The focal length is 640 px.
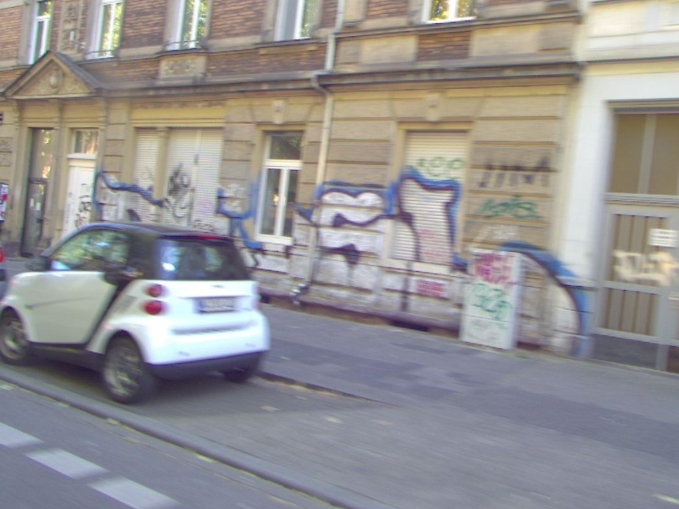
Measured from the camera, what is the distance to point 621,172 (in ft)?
30.7

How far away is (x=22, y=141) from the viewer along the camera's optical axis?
19.1m

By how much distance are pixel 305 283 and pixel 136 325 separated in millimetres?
6717

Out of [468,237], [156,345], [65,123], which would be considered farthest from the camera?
[65,123]

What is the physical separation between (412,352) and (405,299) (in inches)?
91.6

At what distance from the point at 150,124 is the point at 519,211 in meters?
9.79

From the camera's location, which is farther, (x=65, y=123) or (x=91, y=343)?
(x=65, y=123)

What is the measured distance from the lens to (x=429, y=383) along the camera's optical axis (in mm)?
7116

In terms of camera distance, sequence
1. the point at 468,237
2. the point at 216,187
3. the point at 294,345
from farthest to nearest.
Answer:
the point at 216,187
the point at 468,237
the point at 294,345

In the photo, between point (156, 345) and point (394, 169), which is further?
point (394, 169)

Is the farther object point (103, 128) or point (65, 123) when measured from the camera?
point (65, 123)

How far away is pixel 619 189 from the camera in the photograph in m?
9.34

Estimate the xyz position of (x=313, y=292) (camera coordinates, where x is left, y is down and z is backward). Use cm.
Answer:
(49, 70, -1220)

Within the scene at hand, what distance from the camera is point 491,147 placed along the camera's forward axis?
10316 millimetres

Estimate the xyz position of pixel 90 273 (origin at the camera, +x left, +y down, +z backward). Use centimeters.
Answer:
(234, 18, -625)

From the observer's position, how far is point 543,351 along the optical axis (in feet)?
31.2

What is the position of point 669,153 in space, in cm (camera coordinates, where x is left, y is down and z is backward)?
(-481, -142, -894)

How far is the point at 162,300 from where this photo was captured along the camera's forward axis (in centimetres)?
570

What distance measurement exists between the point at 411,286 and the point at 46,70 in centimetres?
1255

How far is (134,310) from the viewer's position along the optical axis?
18.9 ft

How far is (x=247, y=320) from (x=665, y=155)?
6.52 metres

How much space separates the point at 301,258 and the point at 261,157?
248 cm

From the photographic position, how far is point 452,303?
10606mm
